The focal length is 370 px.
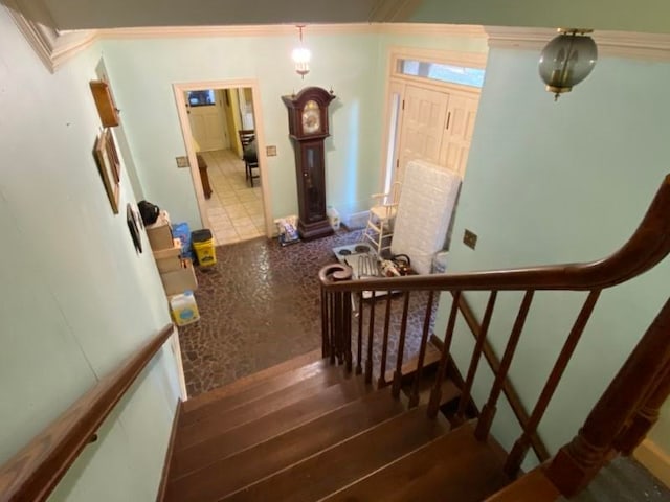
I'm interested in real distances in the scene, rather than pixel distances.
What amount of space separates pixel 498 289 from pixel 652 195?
1016 mm

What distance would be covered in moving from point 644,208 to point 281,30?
3859 millimetres

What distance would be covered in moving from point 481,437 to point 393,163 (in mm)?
4322

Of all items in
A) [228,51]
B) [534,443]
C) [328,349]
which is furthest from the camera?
[228,51]

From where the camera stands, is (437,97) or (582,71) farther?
(437,97)

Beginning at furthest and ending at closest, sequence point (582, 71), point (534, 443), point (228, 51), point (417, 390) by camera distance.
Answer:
point (228, 51)
point (534, 443)
point (417, 390)
point (582, 71)

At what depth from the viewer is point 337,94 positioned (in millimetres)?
4684

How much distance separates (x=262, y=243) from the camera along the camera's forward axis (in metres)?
5.13

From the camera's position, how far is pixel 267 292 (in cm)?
417

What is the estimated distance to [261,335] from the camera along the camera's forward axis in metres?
3.59

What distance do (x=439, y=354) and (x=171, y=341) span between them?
2222 millimetres

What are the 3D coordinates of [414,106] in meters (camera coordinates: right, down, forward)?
(0.95, -1.75, 4.40)

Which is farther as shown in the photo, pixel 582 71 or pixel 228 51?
pixel 228 51

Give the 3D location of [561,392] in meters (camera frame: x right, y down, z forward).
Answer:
(1.25, 0.78, 2.02)

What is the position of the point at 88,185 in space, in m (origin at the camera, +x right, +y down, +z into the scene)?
(-1.02, -0.27, 1.51)

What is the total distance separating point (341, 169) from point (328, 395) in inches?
143

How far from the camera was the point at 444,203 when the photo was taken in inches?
150

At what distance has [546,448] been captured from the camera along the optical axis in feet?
6.97

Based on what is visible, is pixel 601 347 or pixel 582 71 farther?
pixel 601 347

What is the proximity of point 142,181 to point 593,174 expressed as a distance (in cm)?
433

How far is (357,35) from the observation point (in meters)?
4.43

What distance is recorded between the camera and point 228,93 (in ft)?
25.4

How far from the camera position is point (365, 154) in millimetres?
5285
